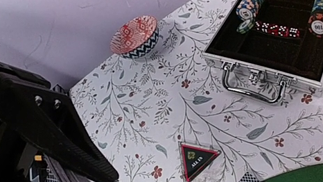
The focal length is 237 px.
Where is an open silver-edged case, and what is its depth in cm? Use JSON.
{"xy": [281, 23], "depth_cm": 36.5}
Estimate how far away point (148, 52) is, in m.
0.47
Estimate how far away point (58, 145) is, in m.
0.11
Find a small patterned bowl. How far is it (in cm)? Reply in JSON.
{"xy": [136, 37], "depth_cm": 52.5}
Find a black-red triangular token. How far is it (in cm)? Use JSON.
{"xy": [197, 159], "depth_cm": 33.1}
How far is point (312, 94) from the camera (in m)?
0.29
